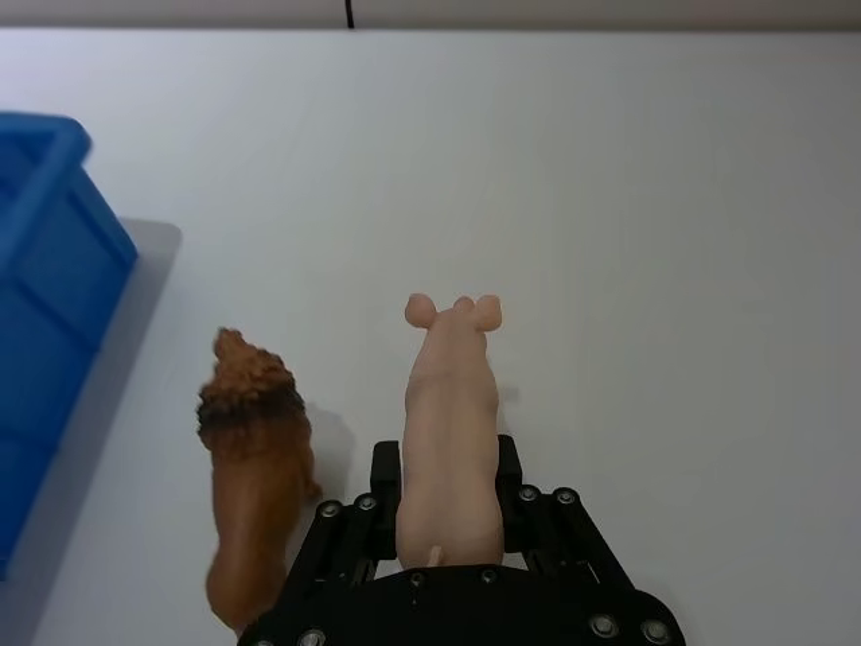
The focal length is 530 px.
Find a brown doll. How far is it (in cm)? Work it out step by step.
Pixel: (256, 429)
Endpoints: (213, 481), (312, 477)
Size in pixels = sqrt((312 - 213)^2 + (481 - 477)^2) = 99 px
Physical size ≈ 3.0 cm
Depth = focal length * physical size / size in pixels = 530 * 3.0 / 99 = 16.1 cm
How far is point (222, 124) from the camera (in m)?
0.324
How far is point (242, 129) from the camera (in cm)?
32.2
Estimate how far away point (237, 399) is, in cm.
15.7
